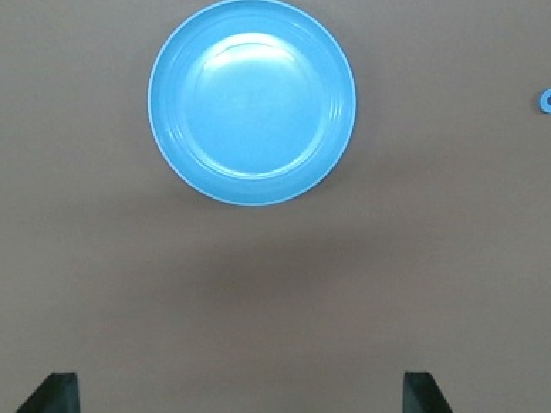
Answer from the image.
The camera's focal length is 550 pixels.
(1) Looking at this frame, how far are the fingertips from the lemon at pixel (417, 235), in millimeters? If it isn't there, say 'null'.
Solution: null
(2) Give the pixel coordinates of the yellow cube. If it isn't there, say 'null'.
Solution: null
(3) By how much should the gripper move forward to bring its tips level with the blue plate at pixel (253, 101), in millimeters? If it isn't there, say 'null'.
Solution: about 387 mm
